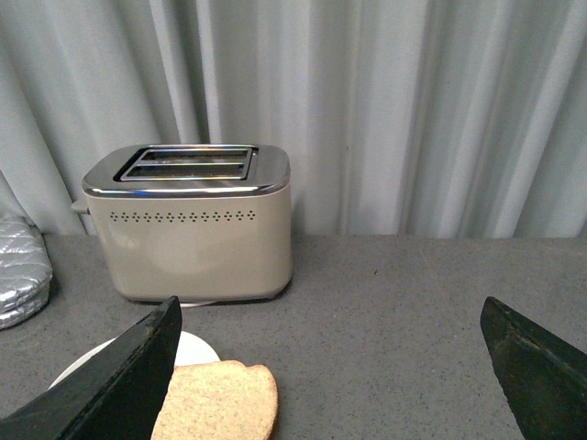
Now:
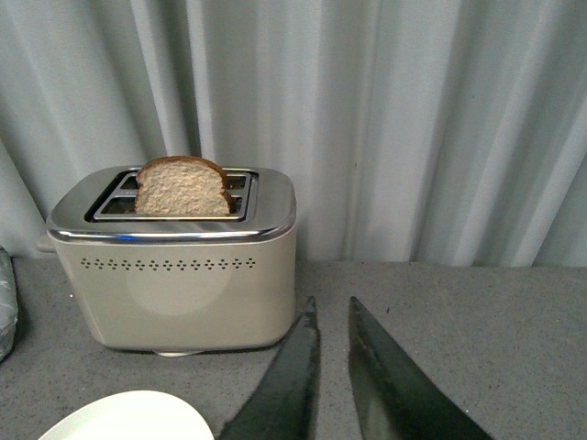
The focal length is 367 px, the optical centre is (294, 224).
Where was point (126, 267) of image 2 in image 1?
[147, 219]
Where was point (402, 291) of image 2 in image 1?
[389, 257]
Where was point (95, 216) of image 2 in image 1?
[122, 178]
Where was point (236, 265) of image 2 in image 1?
[239, 217]
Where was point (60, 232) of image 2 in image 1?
[93, 189]
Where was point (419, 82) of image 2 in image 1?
[397, 69]
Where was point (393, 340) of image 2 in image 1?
on the gripper
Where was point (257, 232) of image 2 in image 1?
[256, 187]
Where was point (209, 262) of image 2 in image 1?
[216, 214]
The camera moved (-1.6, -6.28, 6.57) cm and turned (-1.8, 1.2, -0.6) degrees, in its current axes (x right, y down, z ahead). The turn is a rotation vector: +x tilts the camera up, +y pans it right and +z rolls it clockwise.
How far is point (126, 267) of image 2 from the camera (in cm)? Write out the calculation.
Match in image 1: (147, 219)
Lens distortion: small
Corrected for the turn = (147, 219) rotated by (1.8, -1.2, 0.6) degrees = (138, 206)
Parallax in y = 206 - 267 = -61 px
Pixels from centre = 206 - 224 = -18 px
Depth = (focal length · move down - pixels from centre · move ahead) / parallax = (367 · (-6.28) - (-18) · 6.57) / (-61) = (-2304.76 - (-118.26)) / (-61) = -2186.5 / (-61) = 35.8 cm
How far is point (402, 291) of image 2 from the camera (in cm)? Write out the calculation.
Match in image 1: (389, 257)
Lens distortion: small
Corrected for the turn = (389, 257) rotated by (1.8, -1.2, 0.6) degrees = (380, 246)
Parallax in y = 246 - 291 = -45 px
Pixels from centre = 246 - 224 = 22 px
Depth = (focal length · move down - pixels from centre · move ahead) / parallax = (367 · (-6.28) - 22 · 6.57) / (-45) = (-2304.76 - 144.54) / (-45) = -2449.3 / (-45) = 54.4 cm
